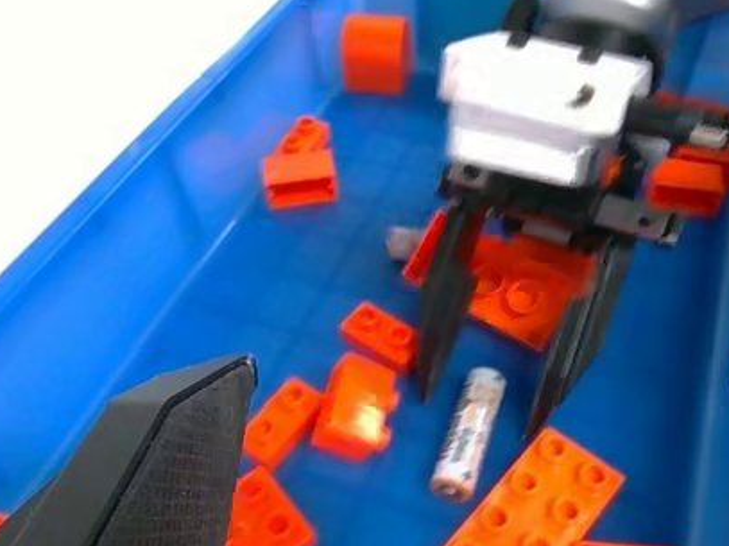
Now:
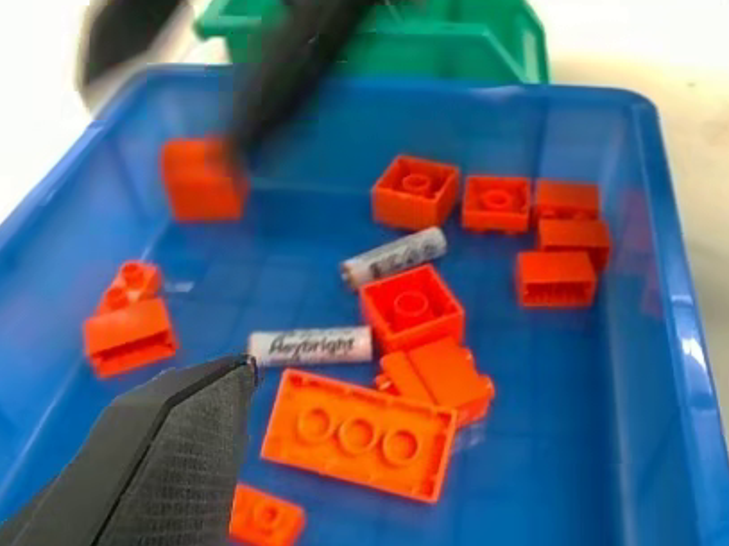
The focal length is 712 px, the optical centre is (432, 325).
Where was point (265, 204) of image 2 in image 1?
[425, 87]
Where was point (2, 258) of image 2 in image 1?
[212, 90]
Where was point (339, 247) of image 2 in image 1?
hidden
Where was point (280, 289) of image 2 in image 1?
[430, 160]
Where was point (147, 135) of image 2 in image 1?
[334, 6]
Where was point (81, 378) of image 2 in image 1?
[256, 205]
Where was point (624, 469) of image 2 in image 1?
[716, 355]
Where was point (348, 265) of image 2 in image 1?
hidden
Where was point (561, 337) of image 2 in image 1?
[680, 239]
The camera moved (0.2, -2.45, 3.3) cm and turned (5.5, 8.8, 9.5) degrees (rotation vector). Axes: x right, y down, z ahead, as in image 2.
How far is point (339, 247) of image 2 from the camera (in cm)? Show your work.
Same point in image 1: hidden, so can't triangulate
Estimated depth ≈ 30.9 cm
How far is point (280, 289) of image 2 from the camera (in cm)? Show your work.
Same point in image 1: (430, 160)
Lens distortion: small
With the camera's turn undone = (430, 160) rotated by (-5.5, -8.8, -9.5) degrees = (299, 240)
Disparity in y = 240 − 289 = -49 px
Pixels from centre = 240 − 325 = -85 px
Depth = (focal length × move down − pixels from centre × move ahead) / disparity = (712 × (-2.45) − (-85) × 3.3) / (-49) = (-1744.4 − (-280.5)) / (-49) = -1463.9 / (-49) = 29.9 cm
